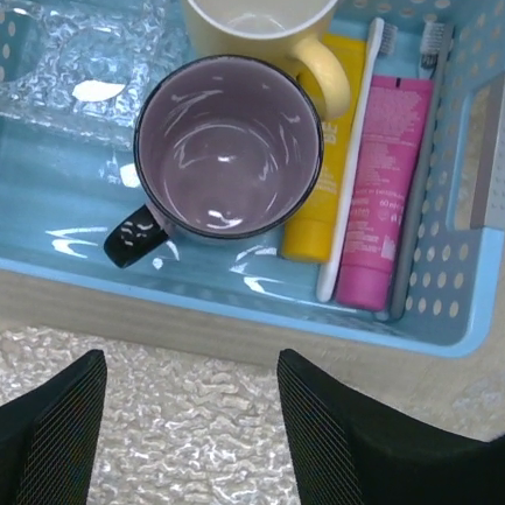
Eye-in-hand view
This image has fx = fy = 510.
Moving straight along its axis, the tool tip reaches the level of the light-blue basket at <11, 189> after 6.9 inches.
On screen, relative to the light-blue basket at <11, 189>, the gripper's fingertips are lower.
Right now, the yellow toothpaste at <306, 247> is 6.5 inches from the gripper tips.
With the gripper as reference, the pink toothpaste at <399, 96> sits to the right.
